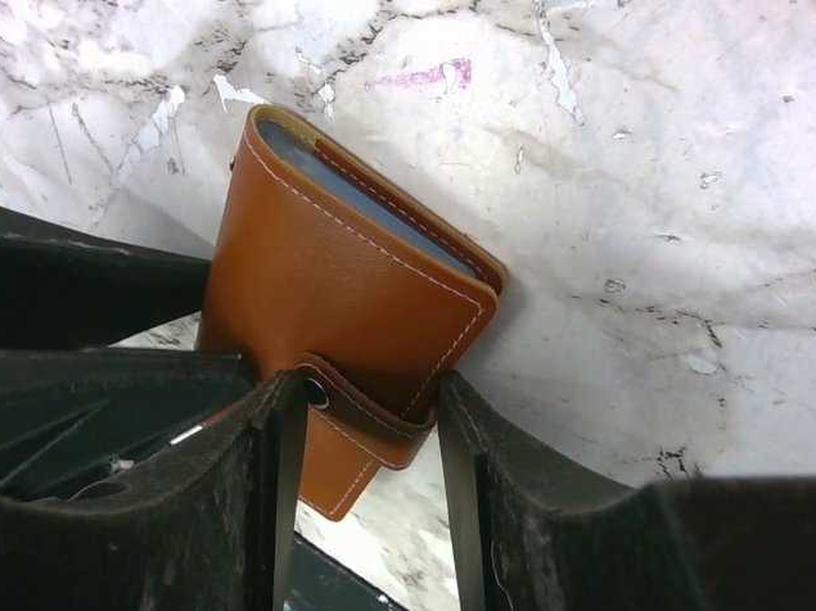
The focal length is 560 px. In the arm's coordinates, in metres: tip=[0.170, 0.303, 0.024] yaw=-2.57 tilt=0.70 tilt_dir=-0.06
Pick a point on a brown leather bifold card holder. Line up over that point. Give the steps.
Brown leather bifold card holder: at (354, 289)
Where the gripper would land: (370, 381)
Offset right in the image ≈ 0.002 m
Offset up in the image ≈ 0.031 m
Image right, in the arm's axes = (cos(yaw), sin(yaw)) = (cos(-2.57), sin(-2.57)) = (-0.841, -0.541)
Image up, in the arm's axes = (-sin(yaw), cos(yaw)) = (0.541, -0.841)
Move = offset right * image right + offset up * image up = 0.002 * (-0.841, -0.541) + 0.031 * (0.541, -0.841) = (0.015, -0.027) m
New position = tip + move = (0.170, 0.303) + (0.015, -0.027) = (0.185, 0.276) m
Distance to move = sqrt(0.015^2 + (-0.027)^2) = 0.031 m
Lined up before the move (within 0.02 m)? 0.031 >= 0.02, so no
